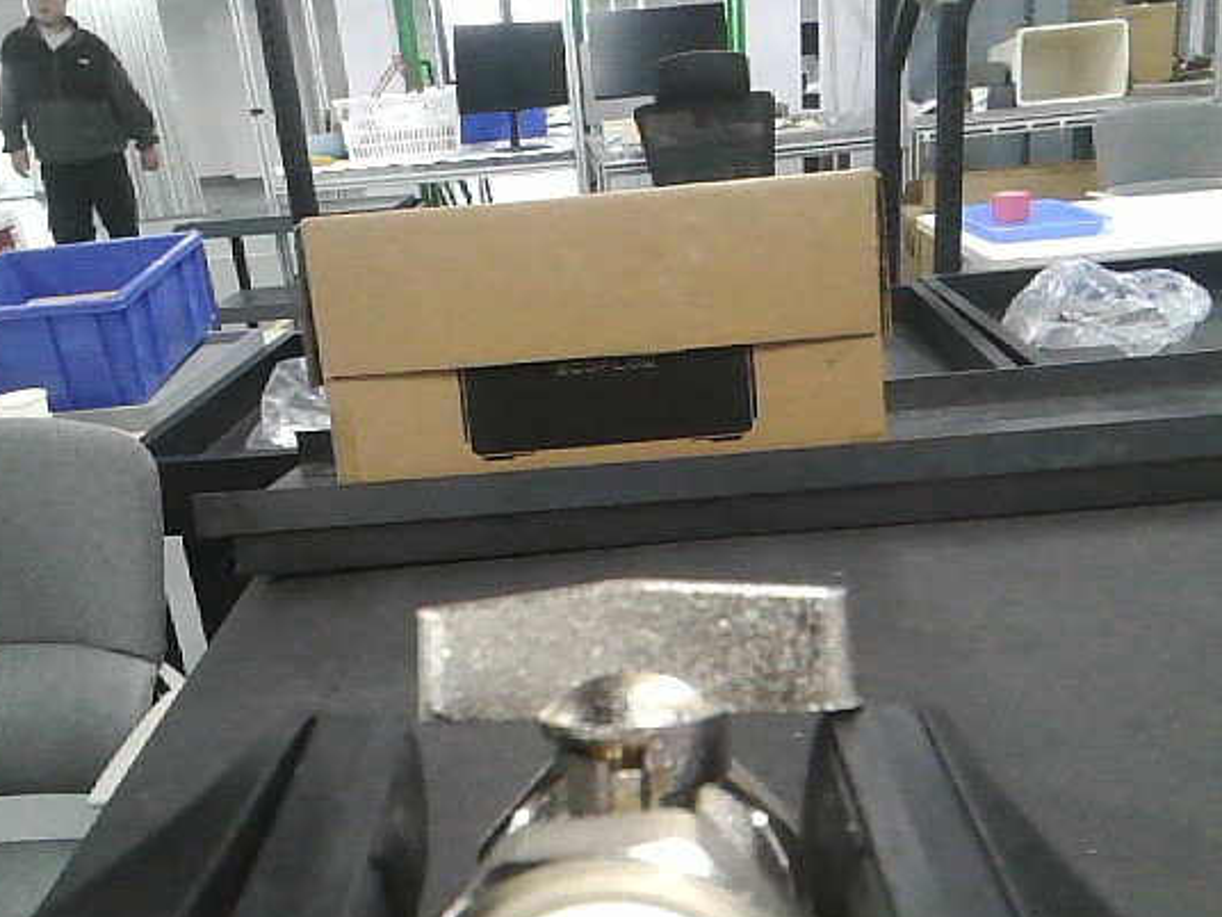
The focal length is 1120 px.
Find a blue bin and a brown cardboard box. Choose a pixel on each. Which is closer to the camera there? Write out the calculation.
Blue bin: pixel (92, 325), depth ≈ 143.3 cm
Brown cardboard box: pixel (457, 315), depth ≈ 88.8 cm
Compare the depths: 88.8 < 143.3
Closer: brown cardboard box
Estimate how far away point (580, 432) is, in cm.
91.8
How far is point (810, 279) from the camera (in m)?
0.88
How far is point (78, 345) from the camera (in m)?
1.44
